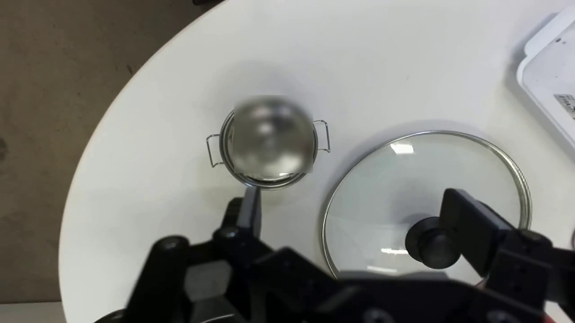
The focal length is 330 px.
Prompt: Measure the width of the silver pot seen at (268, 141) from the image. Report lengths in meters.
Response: 0.100 meters

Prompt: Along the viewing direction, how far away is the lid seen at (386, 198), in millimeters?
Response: 385 millimeters

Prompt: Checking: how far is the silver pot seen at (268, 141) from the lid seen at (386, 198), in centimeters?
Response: 15.7 centimeters

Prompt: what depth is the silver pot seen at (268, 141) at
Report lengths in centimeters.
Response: 33.5 centimeters

